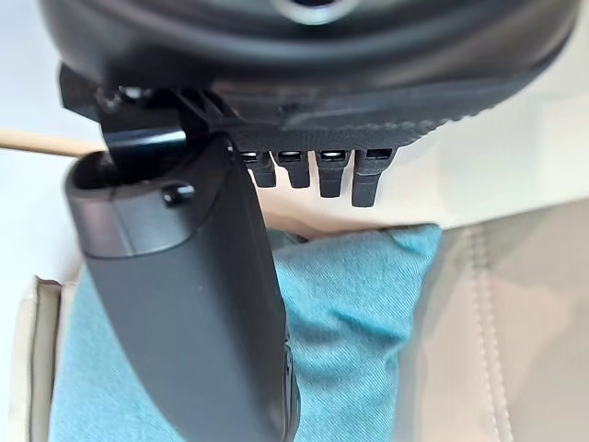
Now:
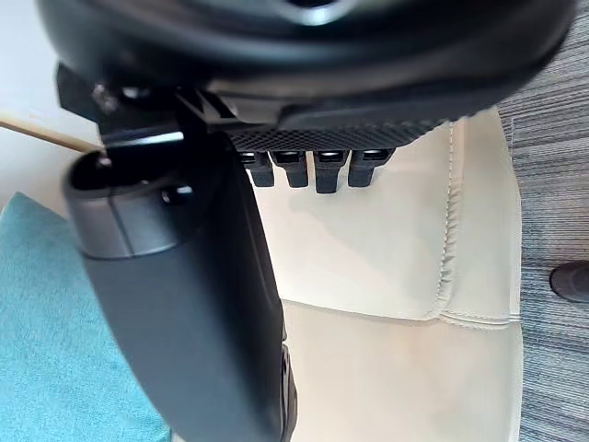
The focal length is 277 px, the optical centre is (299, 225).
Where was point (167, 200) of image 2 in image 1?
on the gripper
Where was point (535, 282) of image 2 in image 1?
out of view
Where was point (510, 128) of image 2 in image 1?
out of view
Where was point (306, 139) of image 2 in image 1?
on the gripper
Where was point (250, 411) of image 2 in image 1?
on the gripper
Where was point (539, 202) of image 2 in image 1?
out of view
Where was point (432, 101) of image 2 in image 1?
on the gripper
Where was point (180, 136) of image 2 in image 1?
on the gripper
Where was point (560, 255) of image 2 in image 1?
out of view
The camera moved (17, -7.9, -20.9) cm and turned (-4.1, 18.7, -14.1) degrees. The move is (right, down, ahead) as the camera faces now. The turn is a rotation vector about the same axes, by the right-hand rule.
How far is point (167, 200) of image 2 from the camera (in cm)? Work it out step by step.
In image 1: it moves with the camera, so can't triangulate
Depth ~ 4.3 cm
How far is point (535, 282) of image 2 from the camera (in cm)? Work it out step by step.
In image 1: out of view, so can't triangulate
Depth ~ 48.3 cm
